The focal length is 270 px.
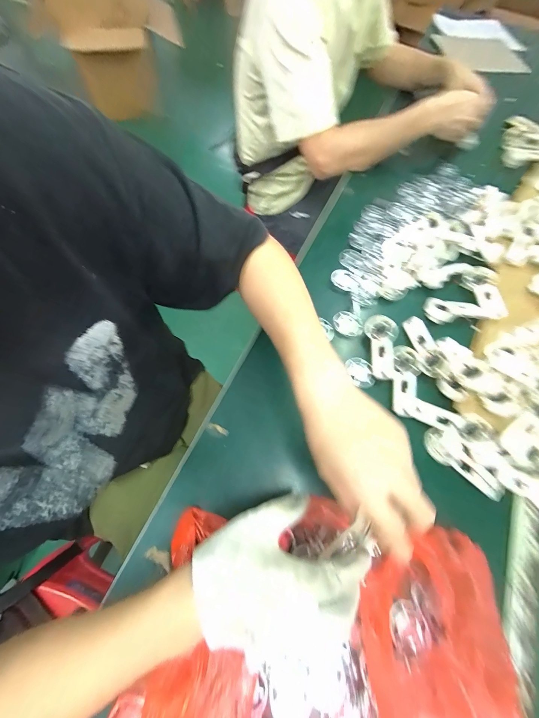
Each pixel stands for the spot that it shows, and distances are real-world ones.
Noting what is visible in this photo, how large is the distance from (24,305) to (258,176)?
795 millimetres

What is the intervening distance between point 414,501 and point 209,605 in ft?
0.585

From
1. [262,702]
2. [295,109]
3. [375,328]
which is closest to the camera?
[262,702]

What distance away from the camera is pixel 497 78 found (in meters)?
0.801

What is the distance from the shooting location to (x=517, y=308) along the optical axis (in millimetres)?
454

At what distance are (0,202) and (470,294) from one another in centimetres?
58.6

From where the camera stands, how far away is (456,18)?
0.944 metres

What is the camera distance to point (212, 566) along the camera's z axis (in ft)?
0.729

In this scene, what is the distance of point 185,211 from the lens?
25.7cm

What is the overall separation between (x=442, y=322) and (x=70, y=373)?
19.85 inches

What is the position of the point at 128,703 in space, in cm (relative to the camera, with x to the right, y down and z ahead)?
(-12.8, 31.3, 24.6)

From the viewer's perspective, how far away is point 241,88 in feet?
2.231

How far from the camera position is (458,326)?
43.7 cm

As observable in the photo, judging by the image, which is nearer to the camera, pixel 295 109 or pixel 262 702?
pixel 262 702

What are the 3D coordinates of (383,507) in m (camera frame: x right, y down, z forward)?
(0.090, 0.118, 0.214)

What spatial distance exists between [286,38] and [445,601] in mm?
856

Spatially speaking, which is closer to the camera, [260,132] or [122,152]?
[122,152]

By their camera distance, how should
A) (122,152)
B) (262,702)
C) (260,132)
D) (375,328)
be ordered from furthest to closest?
(260,132) > (375,328) > (262,702) > (122,152)

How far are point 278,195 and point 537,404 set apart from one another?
0.784 metres

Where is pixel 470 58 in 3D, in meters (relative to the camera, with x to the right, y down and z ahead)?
(0.624, -0.933, 0.842)

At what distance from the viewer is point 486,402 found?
1.177 ft

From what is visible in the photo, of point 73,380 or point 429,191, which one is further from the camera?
point 429,191

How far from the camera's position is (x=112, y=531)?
424 mm
